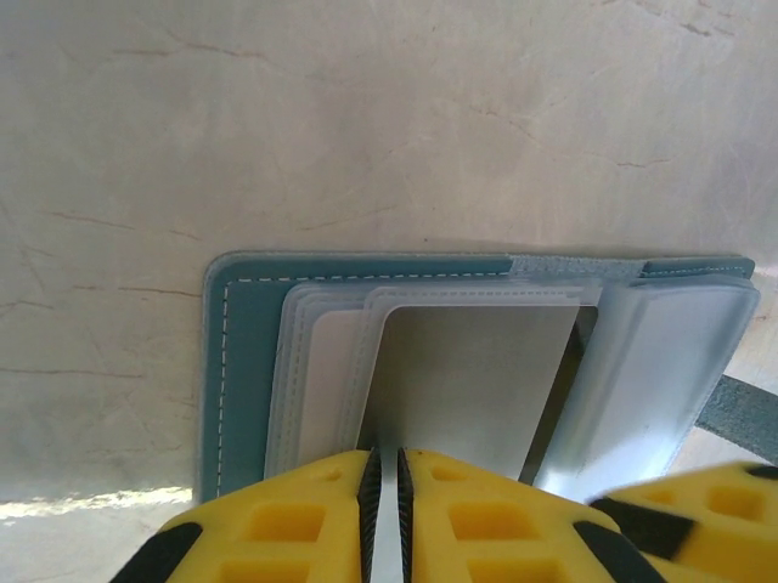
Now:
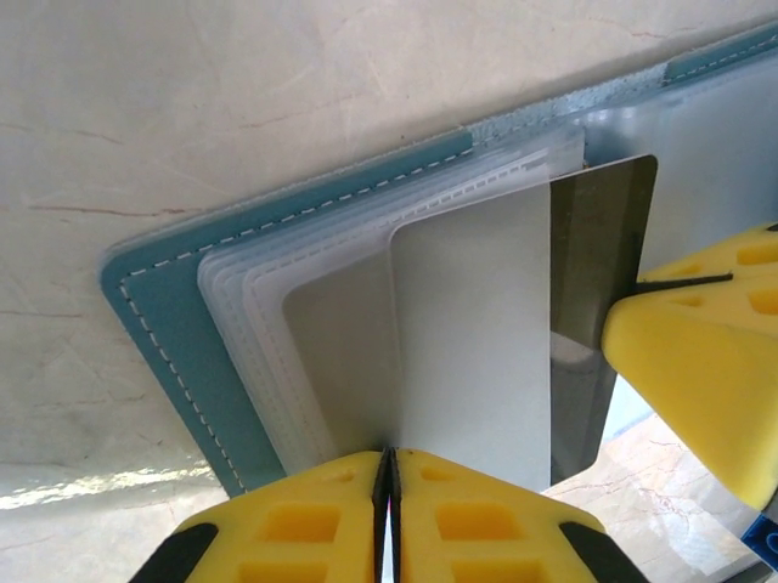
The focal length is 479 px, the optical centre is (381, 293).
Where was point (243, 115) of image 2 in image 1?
[301, 221]
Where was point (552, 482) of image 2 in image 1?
hidden
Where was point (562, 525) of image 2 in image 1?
on the gripper
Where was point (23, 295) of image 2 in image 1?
[99, 358]
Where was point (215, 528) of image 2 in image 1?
on the gripper
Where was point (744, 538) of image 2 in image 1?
out of view
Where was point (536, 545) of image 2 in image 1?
on the gripper
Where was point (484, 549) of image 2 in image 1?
on the gripper
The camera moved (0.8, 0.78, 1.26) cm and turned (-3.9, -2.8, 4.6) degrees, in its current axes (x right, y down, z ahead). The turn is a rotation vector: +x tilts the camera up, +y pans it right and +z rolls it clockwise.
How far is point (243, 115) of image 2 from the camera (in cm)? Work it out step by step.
Match in image 1: (301, 221)
Lens distortion: small
Corrected for the turn = (301, 221) rotated by (3.9, 2.8, -4.6) degrees = (317, 194)
Disparity in y = 194 - 115 = 79 px
Pixels from centre = 194 - 293 = -99 px
Depth = (focal length * move down - pixels from centre * move ahead) / disparity = (479 * 0.78 - (-99) * 1.26) / 79 = (373.62 - (-124.74)) / 79 = 498.36 / 79 = 6.3 cm
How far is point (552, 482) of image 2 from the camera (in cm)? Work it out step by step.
Match in image 1: hidden, so can't triangulate
Estimated depth ~ 12.4 cm
